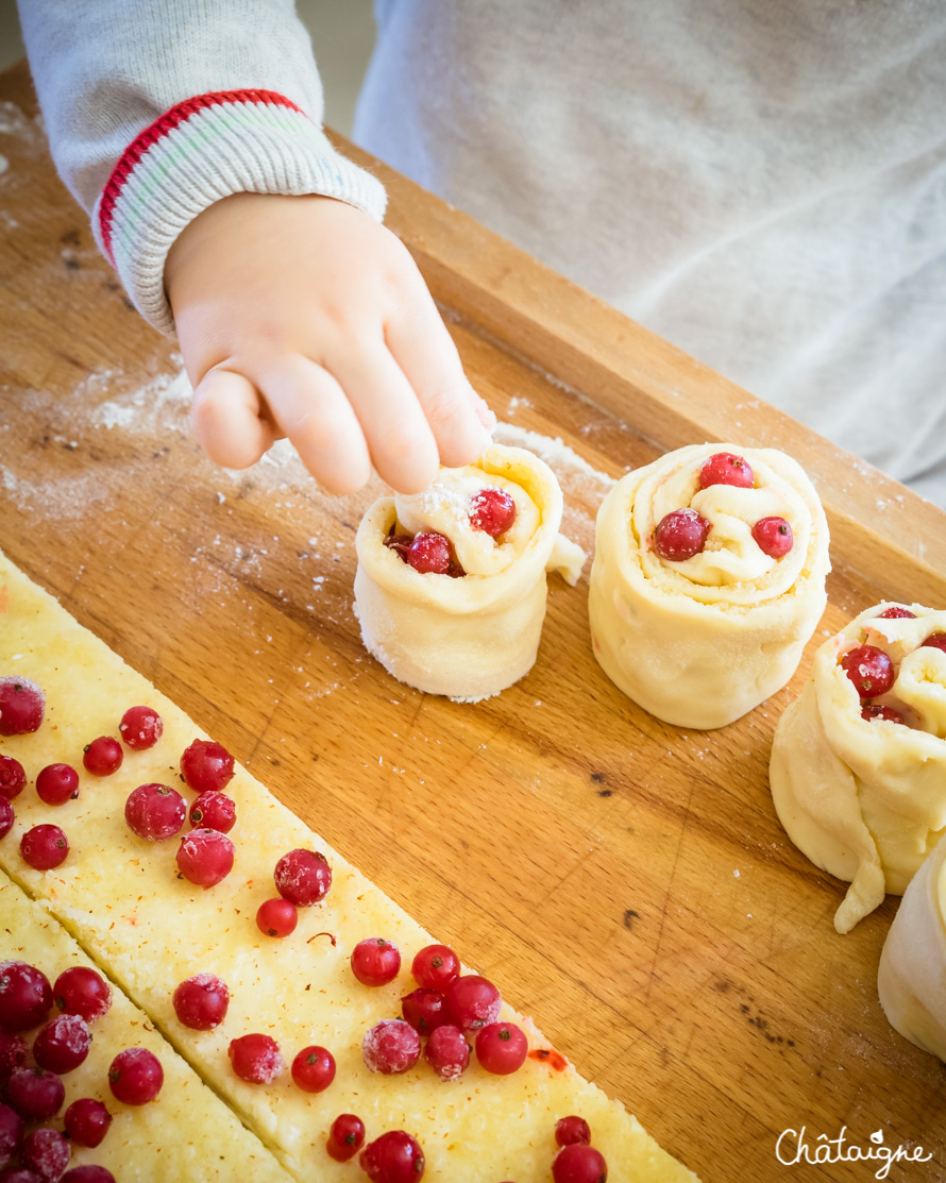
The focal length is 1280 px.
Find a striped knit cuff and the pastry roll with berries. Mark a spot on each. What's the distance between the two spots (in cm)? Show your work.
Striped knit cuff: pixel (208, 175), depth: about 29.2 cm
Pastry roll with berries: pixel (707, 581), depth: about 30.7 cm
Gap across the image: about 14.9 cm
Depth gap = 30.7 - 29.2 = 1.5 cm
Distance = sqrt(gap across the image^2 + depth gap^2) = sqrt(14.9^2 + 1.5^2) = 15.0 cm
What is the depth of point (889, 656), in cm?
29.6
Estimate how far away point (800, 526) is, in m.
0.312
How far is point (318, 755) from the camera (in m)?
0.323
